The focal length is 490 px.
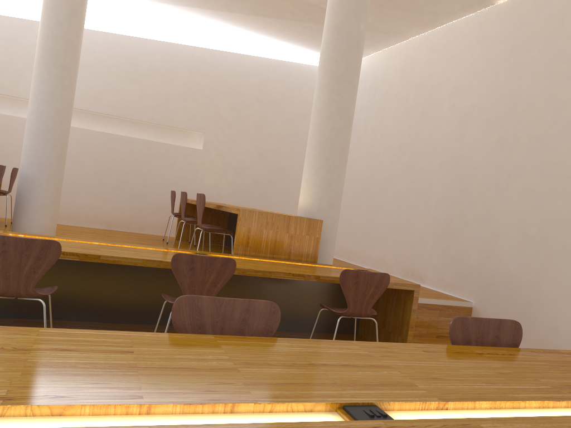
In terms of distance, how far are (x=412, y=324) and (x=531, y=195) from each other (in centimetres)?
175

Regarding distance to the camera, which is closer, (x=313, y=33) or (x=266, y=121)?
(x=313, y=33)

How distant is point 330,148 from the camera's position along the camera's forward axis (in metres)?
4.80

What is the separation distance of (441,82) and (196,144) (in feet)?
12.4

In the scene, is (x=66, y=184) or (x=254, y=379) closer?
(x=254, y=379)

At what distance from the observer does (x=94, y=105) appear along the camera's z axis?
23.0ft

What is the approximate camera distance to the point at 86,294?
3.64 metres

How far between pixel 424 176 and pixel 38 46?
4.51 m

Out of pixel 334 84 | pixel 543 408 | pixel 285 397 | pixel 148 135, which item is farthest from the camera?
pixel 148 135

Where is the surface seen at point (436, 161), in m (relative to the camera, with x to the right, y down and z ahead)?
(1.77, -0.61, 5.80)

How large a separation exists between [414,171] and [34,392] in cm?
569

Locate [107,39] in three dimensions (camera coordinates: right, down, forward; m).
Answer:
(-2.52, -2.47, 7.01)

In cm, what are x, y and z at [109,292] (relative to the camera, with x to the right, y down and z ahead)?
(-132, 58, 369)

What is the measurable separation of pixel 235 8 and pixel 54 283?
453 cm

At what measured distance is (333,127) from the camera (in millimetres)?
4796

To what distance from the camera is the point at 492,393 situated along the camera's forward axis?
138cm

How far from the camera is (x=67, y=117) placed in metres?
5.25

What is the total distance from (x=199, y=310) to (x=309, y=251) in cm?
267

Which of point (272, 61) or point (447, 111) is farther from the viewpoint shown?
point (272, 61)

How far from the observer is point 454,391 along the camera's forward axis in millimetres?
1348

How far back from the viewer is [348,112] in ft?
15.9

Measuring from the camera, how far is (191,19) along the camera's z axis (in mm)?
7272

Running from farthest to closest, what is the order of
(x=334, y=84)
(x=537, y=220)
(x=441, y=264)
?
(x=441, y=264) → (x=334, y=84) → (x=537, y=220)
